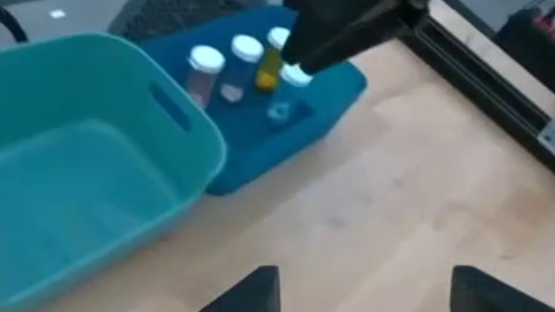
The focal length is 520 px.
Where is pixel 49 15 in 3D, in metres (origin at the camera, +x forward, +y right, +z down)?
(1.750, -0.717, -0.440)

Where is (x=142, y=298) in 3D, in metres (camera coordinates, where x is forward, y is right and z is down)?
(0.352, -0.090, 0.096)

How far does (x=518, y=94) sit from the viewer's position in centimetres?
68.3

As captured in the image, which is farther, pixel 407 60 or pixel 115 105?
pixel 407 60

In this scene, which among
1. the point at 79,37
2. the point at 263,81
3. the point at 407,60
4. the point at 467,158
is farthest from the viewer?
the point at 407,60

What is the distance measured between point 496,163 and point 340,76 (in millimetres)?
231

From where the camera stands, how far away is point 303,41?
32.7cm

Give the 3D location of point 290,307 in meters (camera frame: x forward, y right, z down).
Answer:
(0.382, 0.010, 0.114)

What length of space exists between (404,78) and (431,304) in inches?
12.17

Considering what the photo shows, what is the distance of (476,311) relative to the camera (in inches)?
3.42

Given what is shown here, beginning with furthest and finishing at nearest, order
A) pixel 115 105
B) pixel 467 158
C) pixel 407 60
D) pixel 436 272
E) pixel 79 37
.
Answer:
pixel 407 60 > pixel 467 158 > pixel 436 272 > pixel 115 105 > pixel 79 37

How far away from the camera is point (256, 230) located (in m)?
0.420

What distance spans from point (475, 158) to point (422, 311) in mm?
233

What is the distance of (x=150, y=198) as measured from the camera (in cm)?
40.3

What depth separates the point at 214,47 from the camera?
18.67 inches

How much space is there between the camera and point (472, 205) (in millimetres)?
528

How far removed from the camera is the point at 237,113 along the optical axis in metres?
0.500

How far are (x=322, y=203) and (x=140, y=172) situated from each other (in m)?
0.156

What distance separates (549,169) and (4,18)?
127.3 cm

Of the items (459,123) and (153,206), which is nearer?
(153,206)

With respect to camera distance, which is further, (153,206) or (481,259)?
(481,259)

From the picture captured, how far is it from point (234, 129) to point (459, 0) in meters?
2.618

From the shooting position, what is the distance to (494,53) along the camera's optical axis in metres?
0.760
